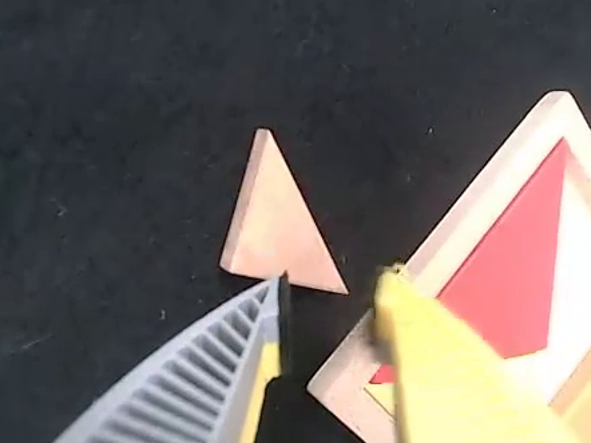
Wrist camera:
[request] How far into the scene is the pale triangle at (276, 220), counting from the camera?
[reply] 15.6 centimeters
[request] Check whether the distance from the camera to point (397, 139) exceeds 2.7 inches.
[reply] yes
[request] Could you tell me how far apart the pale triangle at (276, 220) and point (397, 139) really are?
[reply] 4.4 centimeters
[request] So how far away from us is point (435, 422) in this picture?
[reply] 8.8 centimeters
